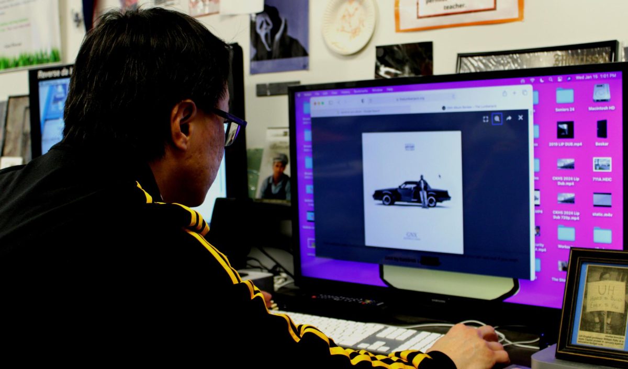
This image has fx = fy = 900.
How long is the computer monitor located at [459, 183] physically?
0.55 m
